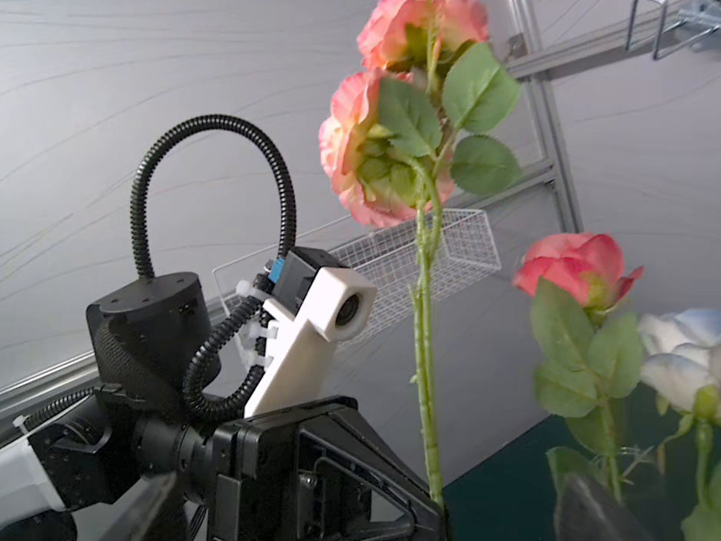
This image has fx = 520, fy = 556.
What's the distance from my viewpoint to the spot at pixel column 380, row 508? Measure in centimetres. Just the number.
28.3
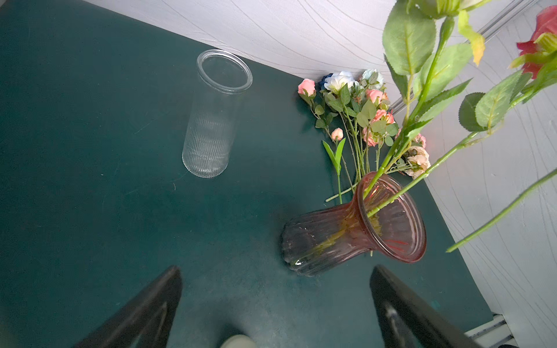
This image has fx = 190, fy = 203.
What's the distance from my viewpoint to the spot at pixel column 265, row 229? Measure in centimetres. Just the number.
37.5
